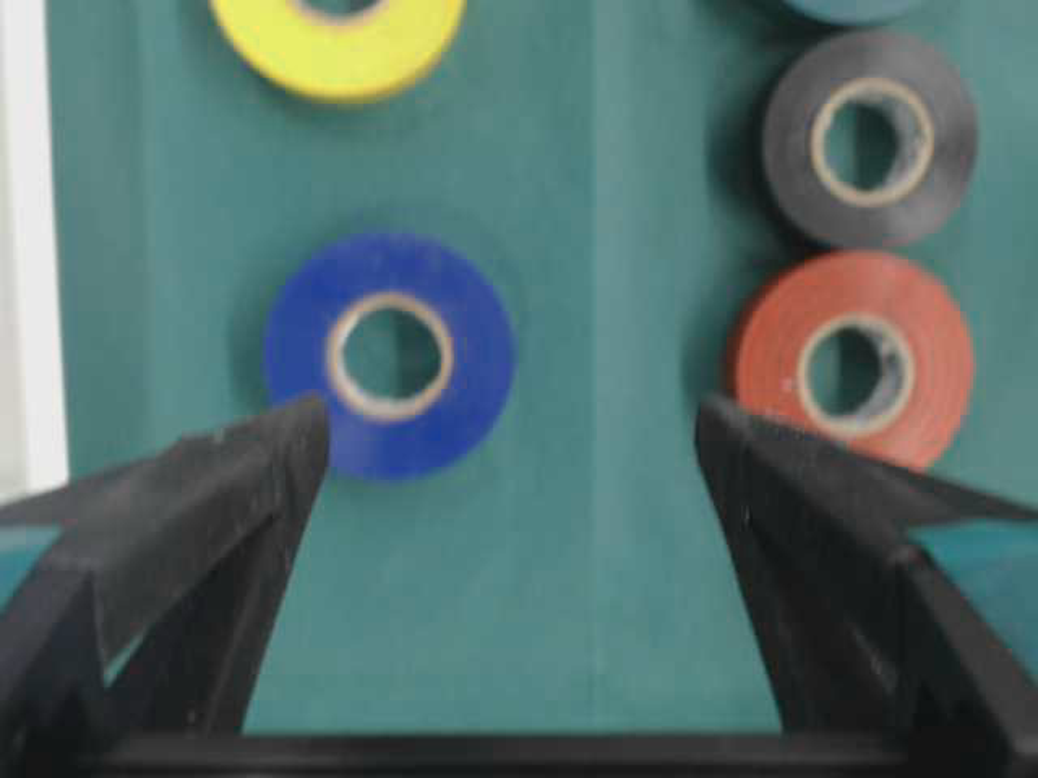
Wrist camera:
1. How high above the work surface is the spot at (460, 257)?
approximately 1.6 cm
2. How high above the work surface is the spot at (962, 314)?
approximately 0.0 cm
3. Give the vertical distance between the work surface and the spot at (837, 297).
approximately 1.8 cm
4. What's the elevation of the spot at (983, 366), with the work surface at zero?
approximately 0.0 cm
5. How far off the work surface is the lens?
approximately 32.8 cm
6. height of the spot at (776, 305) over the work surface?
approximately 1.8 cm
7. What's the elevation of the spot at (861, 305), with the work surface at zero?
approximately 1.8 cm
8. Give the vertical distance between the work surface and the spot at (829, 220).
approximately 1.8 cm
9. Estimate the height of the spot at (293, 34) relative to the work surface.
approximately 1.8 cm
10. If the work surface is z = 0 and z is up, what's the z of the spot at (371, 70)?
approximately 1.8 cm
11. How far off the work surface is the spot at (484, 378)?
approximately 1.8 cm
